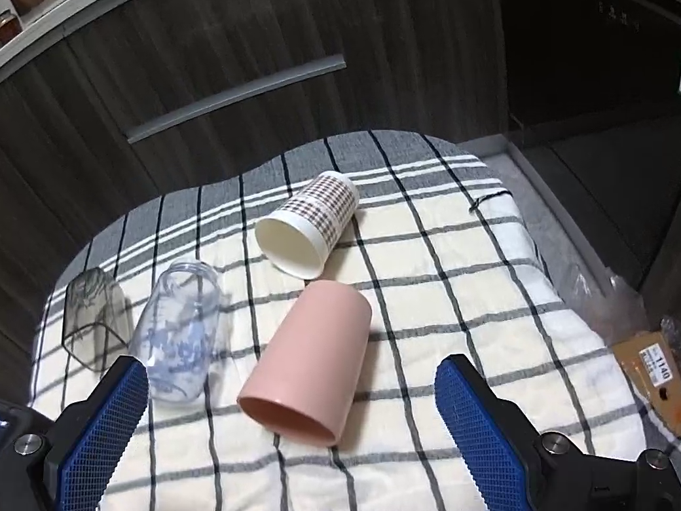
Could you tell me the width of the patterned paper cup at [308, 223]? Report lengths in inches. 2.4 inches
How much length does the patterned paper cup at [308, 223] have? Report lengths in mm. 109 millimetres
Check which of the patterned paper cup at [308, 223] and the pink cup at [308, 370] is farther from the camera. The patterned paper cup
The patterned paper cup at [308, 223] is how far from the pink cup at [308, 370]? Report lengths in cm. 14.2 centimetres
